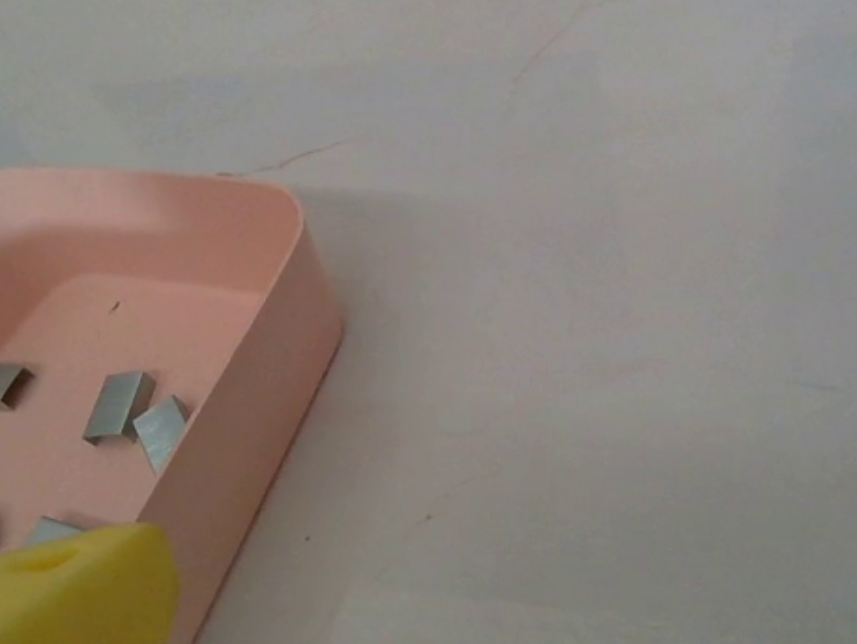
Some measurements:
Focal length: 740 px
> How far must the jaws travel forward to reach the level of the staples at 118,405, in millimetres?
Something like 99 mm.
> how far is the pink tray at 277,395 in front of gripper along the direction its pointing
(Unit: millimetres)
About 79 mm.
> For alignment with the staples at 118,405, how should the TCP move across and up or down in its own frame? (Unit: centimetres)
Move 11.6 cm left and 4.5 cm down.
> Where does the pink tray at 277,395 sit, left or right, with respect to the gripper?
Left, judging by the image.
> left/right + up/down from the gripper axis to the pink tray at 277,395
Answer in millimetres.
You'd move 62 mm left and 28 mm down.
